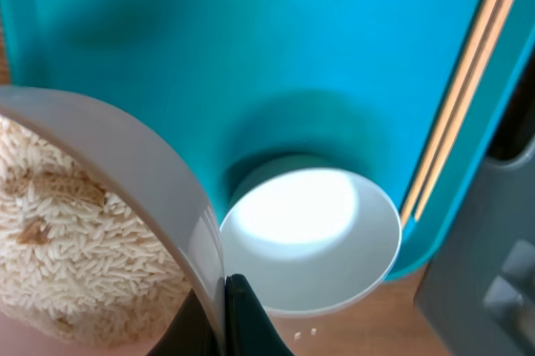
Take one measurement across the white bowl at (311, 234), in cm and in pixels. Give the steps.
Real size ~ 11.5 cm
Edge pixels: (274, 315), (341, 170)
Apparent size = sqrt((341 - 274)**2 + (315 - 170)**2) = 160 px
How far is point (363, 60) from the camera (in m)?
0.213
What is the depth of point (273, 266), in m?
0.272
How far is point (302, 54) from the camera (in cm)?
21.1
